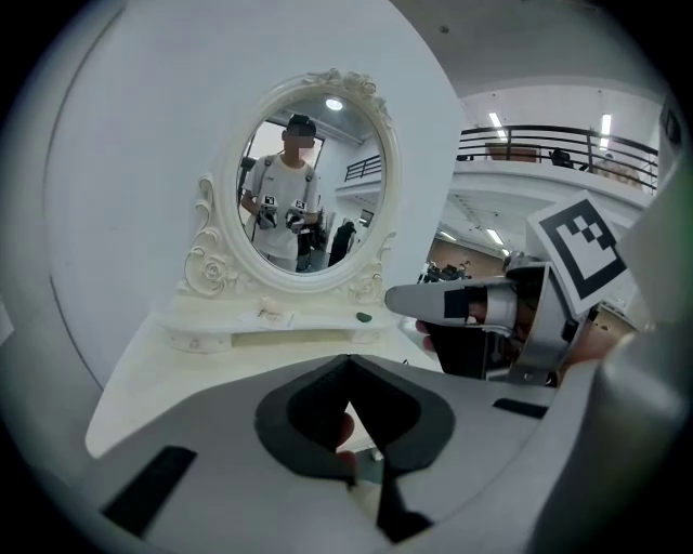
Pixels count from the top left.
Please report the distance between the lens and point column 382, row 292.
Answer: 27.2 inches.
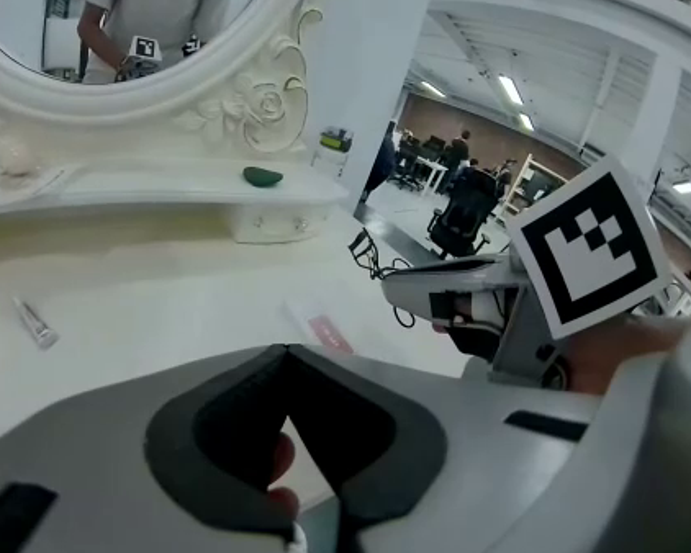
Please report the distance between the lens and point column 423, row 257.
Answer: 103.1 inches.
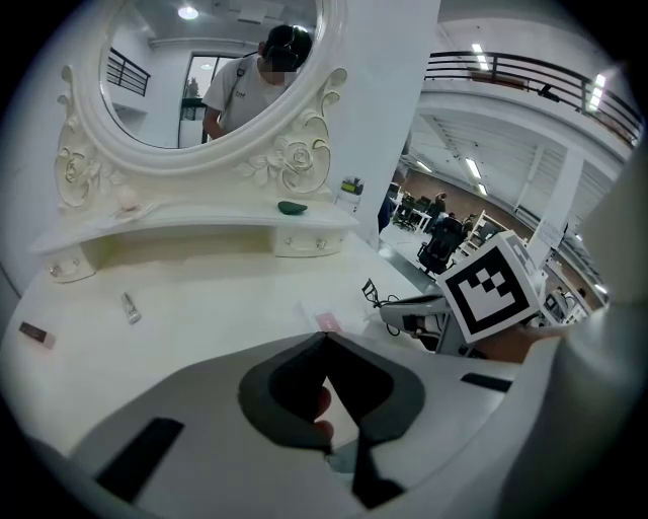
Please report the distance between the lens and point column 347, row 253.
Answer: 15.3 inches.
